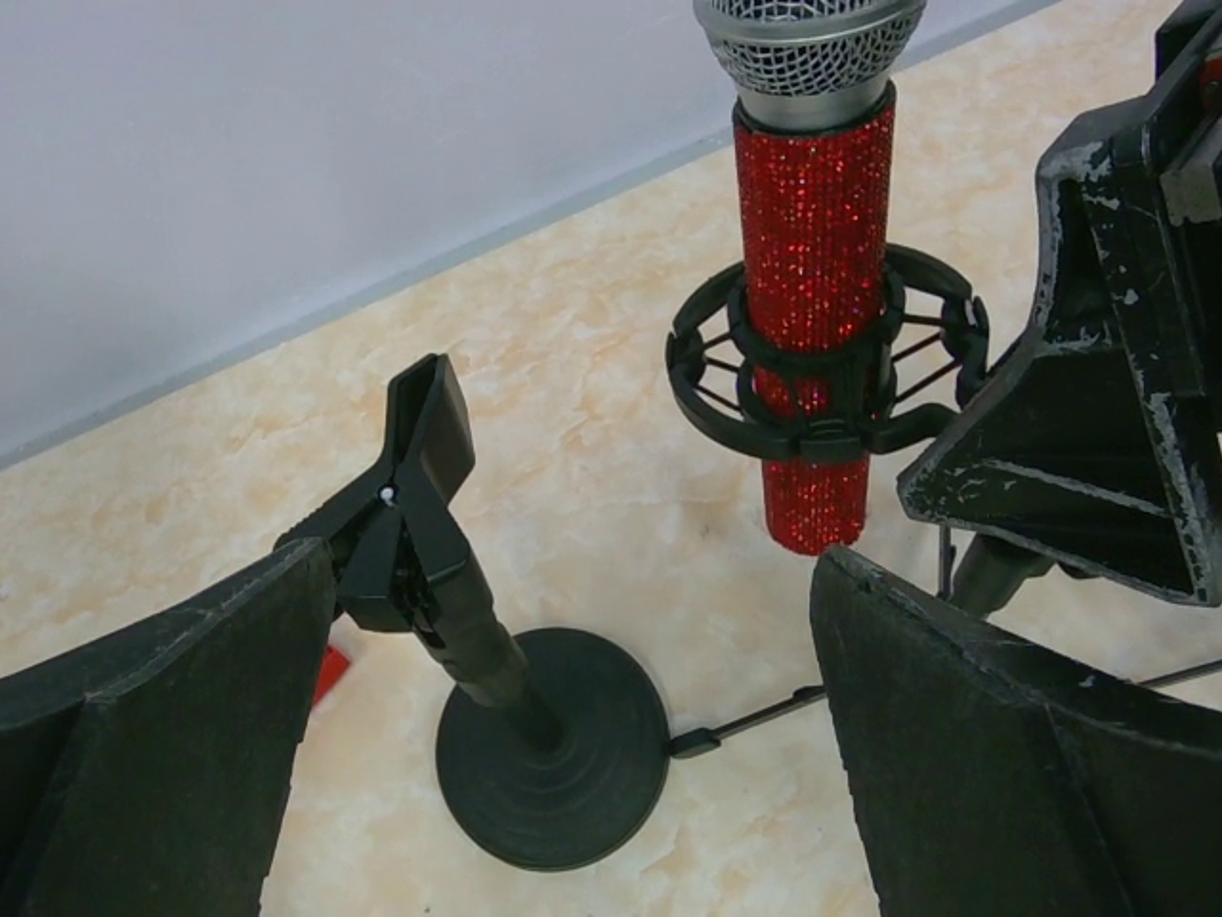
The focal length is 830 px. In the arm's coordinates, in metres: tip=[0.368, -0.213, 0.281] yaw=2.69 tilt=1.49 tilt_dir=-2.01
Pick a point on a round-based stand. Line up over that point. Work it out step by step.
Round-based stand: pixel (552, 807)
Going straight down, the gripper lands at: (671, 845)
Offset right in the picture ≈ -0.050 m
Offset up in the picture ≈ 0.014 m
Picture right, in the arm's axes = (cos(yaw), sin(yaw)) = (cos(2.69), sin(2.69)) = (-0.900, 0.436)
Picture up, in the arm's axes = (-sin(yaw), cos(yaw)) = (-0.436, -0.900)
Move = offset right · picture right + offset up · picture up = -0.050 · (-0.900, 0.436) + 0.014 · (-0.436, -0.900) = (0.039, -0.034) m
Goal = tip + move = (0.368, -0.213) + (0.039, -0.034) = (0.407, -0.247) m
Distance to move = √(0.039² + (-0.034)²) = 0.052 m
Already lined up (within 0.02 m)? 0.052 ≥ 0.02, so no
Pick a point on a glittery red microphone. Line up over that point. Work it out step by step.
Glittery red microphone: pixel (804, 52)
Going straight down, the gripper lands at: (671, 845)
Offset right in the picture ≈ 0.059 m
Offset up in the picture ≈ 0.103 m
Picture right, in the arm's axes = (cos(yaw), sin(yaw)) = (cos(2.69), sin(2.69)) = (-0.900, 0.436)
Picture up, in the arm's axes = (-sin(yaw), cos(yaw)) = (-0.436, -0.900)
Move = offset right · picture right + offset up · picture up = 0.059 · (-0.900, 0.436) + 0.103 · (-0.436, -0.900) = (-0.098, -0.067) m
Goal = tip + move = (0.368, -0.213) + (-0.098, -0.067) = (0.270, -0.280) m
Distance to move = √((-0.098)² + (-0.067)²) = 0.119 m
Already lined up (within 0.02 m)? 0.119 ≥ 0.02, so no
